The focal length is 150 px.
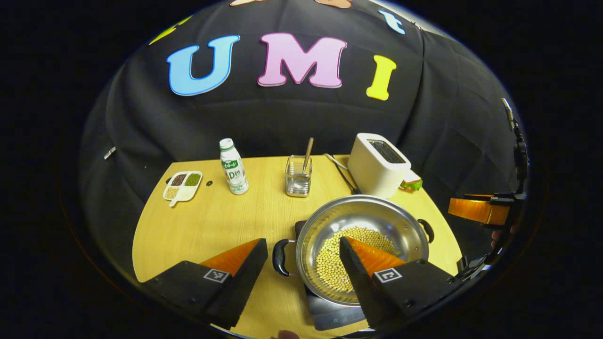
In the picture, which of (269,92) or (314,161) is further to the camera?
(314,161)

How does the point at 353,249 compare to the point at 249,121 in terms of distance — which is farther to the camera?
the point at 249,121

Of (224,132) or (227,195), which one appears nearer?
(227,195)

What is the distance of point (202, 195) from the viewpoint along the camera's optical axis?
1.441 feet

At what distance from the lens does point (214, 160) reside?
24.23 inches

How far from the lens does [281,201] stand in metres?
0.45

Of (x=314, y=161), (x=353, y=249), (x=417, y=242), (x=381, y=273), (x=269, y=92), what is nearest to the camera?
(x=381, y=273)

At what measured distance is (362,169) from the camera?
0.46 meters

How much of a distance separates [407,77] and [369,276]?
94.8cm

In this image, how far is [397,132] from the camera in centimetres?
75.3

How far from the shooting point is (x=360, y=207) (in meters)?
0.30

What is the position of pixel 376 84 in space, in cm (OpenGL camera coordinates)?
(35.5, 46.6, -53.2)

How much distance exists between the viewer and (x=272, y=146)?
67.7cm

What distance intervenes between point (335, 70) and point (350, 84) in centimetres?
10.0

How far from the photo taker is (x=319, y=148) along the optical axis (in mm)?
733

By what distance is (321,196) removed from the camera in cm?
46.4

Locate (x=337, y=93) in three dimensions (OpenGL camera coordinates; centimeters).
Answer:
(15.4, 37.7, -54.7)

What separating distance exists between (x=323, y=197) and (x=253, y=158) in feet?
1.20

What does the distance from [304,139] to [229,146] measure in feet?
1.29

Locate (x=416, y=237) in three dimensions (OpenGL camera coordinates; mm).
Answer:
(251, -160, -226)

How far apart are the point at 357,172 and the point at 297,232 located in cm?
31.4

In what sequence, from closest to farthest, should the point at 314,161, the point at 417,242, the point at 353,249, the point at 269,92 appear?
the point at 353,249 → the point at 417,242 → the point at 269,92 → the point at 314,161

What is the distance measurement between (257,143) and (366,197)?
0.53 m
